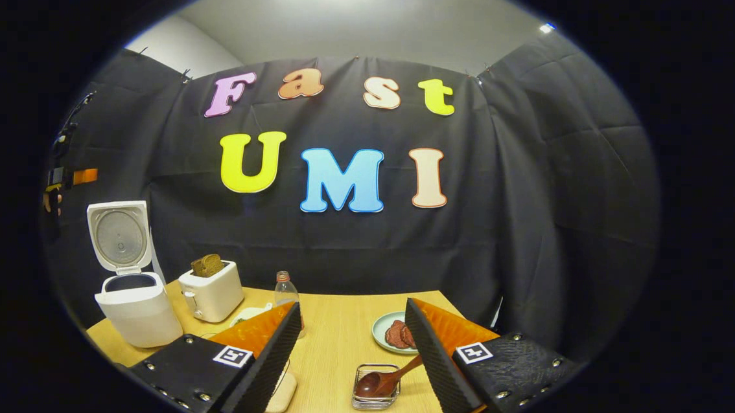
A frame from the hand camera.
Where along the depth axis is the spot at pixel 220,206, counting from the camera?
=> Somewhere near 75.6 cm.
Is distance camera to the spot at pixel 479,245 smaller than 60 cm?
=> nope
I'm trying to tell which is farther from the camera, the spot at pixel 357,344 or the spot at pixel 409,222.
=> The spot at pixel 409,222, I'd say.
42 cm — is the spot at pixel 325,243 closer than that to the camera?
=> nope
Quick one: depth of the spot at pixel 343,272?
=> About 84.2 cm.
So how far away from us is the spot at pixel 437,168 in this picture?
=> Depth: 89.2 cm.
